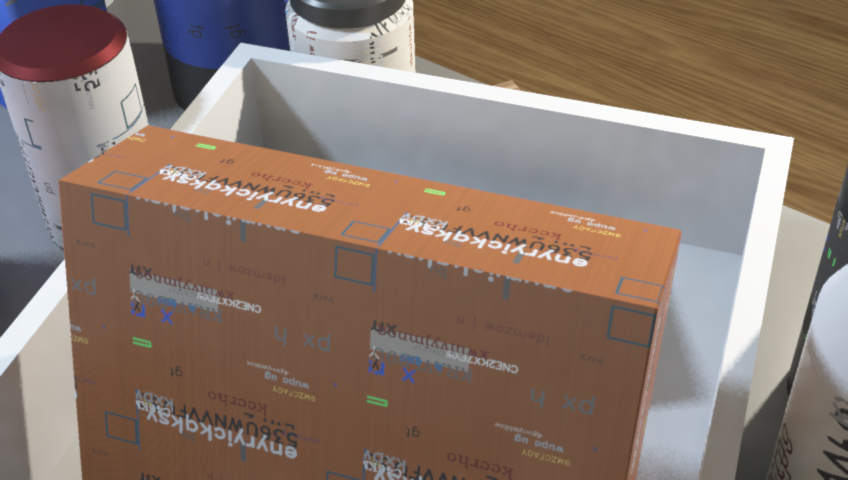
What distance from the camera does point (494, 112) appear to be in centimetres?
60.8

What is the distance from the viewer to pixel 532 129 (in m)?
0.61

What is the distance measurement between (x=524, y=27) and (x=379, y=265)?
193.5 cm

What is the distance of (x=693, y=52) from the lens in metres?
2.18

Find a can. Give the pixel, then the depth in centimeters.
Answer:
(68, 94), 55.8 centimeters

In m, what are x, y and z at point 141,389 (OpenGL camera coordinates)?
(-0.106, -0.056, -0.436)

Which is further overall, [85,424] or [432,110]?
[432,110]

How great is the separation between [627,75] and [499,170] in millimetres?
1555

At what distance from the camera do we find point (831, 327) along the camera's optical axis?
402 mm

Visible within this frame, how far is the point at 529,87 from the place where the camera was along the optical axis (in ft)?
6.92

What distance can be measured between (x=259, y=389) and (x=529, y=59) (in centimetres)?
181.9

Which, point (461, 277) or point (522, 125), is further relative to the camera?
point (522, 125)

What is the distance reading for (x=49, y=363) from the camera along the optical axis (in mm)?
505

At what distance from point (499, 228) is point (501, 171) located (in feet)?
0.78

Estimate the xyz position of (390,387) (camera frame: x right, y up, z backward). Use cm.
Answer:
(-1.1, -5.0, -39.9)

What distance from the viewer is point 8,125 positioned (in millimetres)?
724

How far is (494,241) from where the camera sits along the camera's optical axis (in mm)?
388

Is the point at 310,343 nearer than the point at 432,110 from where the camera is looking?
Yes
